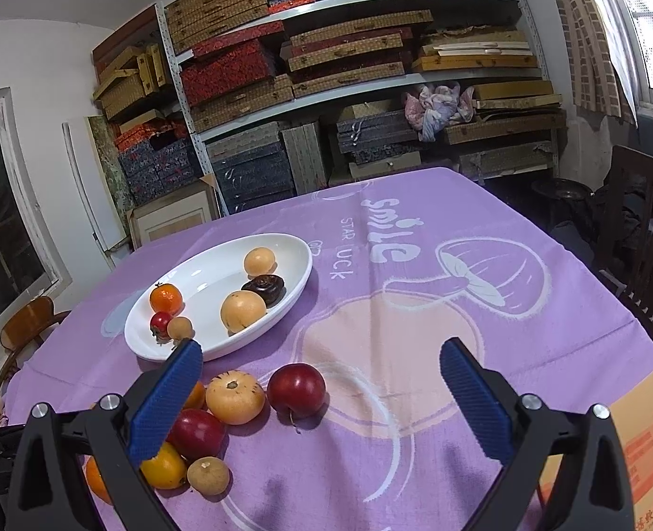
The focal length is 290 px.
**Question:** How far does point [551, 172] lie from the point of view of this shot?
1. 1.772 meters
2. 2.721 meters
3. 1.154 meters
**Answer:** 3

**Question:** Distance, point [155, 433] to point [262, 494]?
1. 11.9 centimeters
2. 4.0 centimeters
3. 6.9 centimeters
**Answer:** 1

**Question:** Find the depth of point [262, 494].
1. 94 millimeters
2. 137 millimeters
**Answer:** 2

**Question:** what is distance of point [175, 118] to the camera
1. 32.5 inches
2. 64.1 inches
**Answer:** 2

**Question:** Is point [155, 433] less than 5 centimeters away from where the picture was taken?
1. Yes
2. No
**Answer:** 2

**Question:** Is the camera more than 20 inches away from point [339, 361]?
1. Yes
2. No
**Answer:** 2

